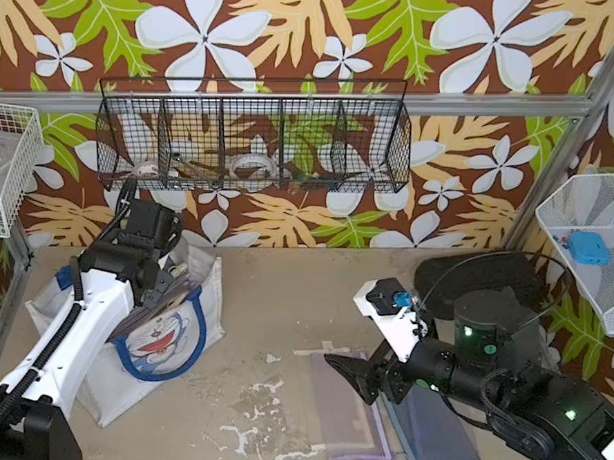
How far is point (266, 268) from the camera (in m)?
1.227
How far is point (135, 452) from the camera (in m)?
0.923
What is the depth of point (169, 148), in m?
1.013
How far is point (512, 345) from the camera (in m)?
0.453
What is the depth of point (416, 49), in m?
0.891
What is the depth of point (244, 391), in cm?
99.9
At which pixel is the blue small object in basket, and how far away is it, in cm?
(590, 246), 87.6 cm
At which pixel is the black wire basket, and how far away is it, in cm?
(166, 133), 98.5 cm
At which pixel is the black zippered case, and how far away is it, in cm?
(518, 276), 110.4 cm
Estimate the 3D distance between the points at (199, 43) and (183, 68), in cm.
5.3
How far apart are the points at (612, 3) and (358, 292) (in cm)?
74.2
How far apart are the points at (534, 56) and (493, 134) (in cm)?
16.0
